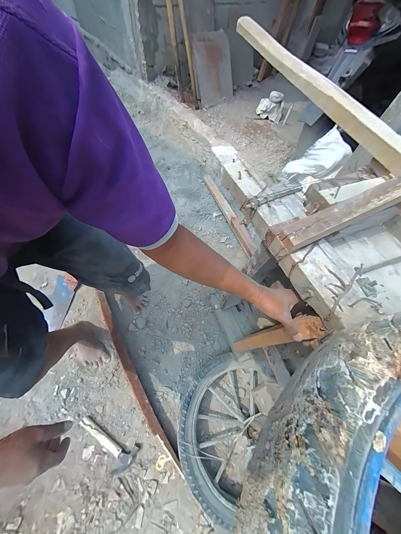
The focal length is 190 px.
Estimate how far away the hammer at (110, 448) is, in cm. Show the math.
Edge pixels: (79, 423), (137, 455)
Physical span across the line of sight: about 25.1 cm
Span in pixels = sqrt((137 - 79)^2 + (455 - 423)^2) = 66 px
Depth = focal length * physical span / span in pixels = 190 * 25.1 / 66 = 72.3 cm
